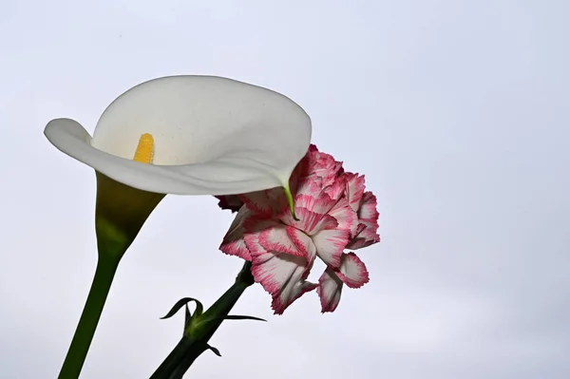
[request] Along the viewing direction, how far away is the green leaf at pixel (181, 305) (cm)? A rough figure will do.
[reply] Approx. 48cm
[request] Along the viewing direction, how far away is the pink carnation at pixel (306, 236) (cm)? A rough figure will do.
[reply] Approx. 47cm
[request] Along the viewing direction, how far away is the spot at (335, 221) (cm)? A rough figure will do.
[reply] Approx. 46cm
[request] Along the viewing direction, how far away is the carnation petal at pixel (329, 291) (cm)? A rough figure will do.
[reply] Approx. 49cm
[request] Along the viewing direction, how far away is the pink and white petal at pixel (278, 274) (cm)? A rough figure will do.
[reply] Approx. 46cm
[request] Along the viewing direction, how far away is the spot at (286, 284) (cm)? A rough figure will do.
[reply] Approx. 46cm
